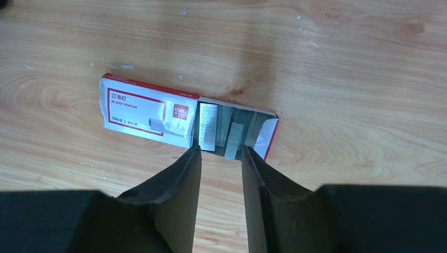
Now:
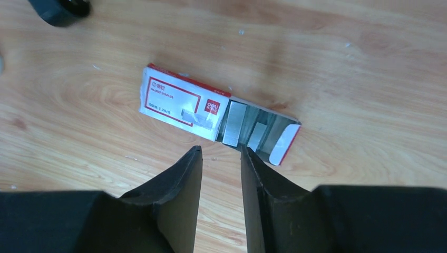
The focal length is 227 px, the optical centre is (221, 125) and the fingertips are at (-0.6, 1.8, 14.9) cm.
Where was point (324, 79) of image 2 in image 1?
[278, 58]
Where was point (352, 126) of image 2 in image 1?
[314, 107]
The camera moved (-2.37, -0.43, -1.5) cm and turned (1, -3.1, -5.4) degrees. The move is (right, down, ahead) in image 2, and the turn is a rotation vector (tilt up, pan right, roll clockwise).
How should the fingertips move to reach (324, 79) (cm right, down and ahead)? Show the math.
In image 1: (278, 58)
Lens distortion: small
Corrected for the turn = (278, 58) rotated by (-1, 3.1, 5.4) degrees = (297, 68)
Disparity in x = 297 - 324 = -27 px
Pixels from centre = 297 - 221 = 76 px
Depth = (focal length * move right - pixels from centre * move ahead) / disparity = (227 * (-2.37) - 76 * (-1.5)) / (-27) = (-537.99 - (-114)) / (-27) = -423.99 / (-27) = 15.7 cm
Right of the camera = (x - centre x) * depth / focal length = (324 - 221) * 15.7 / 227 = 7.1 cm
Down from the camera = (y - centre y) * depth / focal length = (79 - 125) * 15.7 / 227 = -3.2 cm
Offset = (right, down, depth) - fingertips = (7.1, -3.2, 15.7) - (-0.6, 1.8, 14.9) = (7.7, -5.0, 0.8) cm
Between the fingers? no
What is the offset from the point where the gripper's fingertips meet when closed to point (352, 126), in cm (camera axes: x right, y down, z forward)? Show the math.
In image 1: (314, 107)
Lens distortion: small
Corrected for the turn = (314, 107) rotated by (-1, 3.1, 5.4) degrees = (330, 120)
Disparity in x = 330 - 352 = -22 px
Pixels from centre = 330 - 221 = 109 px
Depth = (focal length * move right - pixels from centre * move ahead) / disparity = (227 * (-2.37) - 109 * (-1.5)) / (-22) = (-537.99 - (-163.5)) / (-22) = -374.49 / (-22) = 17.0 cm
Right of the camera = (x - centre x) * depth / focal length = (352 - 221) * 17.0 / 227 = 9.8 cm
Down from the camera = (y - centre y) * depth / focal length = (126 - 125) * 17.0 / 227 = 0.1 cm
Offset = (right, down, depth) - fingertips = (9.8, 0.1, 17.0) - (-0.6, 1.8, 14.9) = (10.4, -1.7, 2.1) cm
Between the fingers? no
